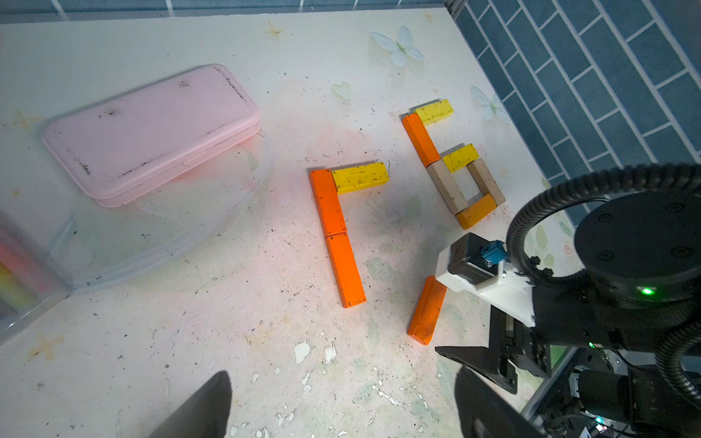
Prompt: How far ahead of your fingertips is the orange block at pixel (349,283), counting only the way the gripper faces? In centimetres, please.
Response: Roughly 19.0 cm

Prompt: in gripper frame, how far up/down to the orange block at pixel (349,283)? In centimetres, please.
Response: Down: 10.6 cm

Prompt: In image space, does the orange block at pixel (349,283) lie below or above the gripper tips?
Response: Above

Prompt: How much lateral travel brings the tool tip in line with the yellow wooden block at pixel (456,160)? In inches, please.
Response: Right: 8.1 in

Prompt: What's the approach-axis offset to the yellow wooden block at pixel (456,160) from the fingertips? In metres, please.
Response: Roughly 0.387 m

